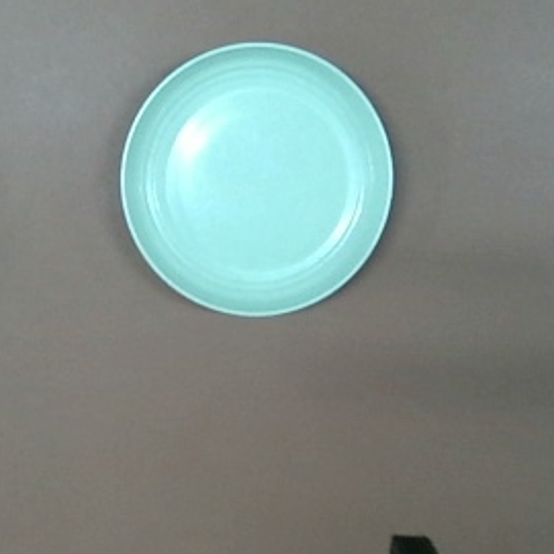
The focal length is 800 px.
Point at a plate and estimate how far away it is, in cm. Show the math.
Pixel: (256, 178)
Edges: (256, 43), (256, 315)
Size in pixels = 315 - 43 = 272 px
True size ≈ 19.9 cm
Depth = focal length × true size / size in pixels = 800 × 19.9 / 272 = 58.5 cm
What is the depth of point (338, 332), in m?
0.619
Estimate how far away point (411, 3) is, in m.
0.580
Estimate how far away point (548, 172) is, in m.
0.594
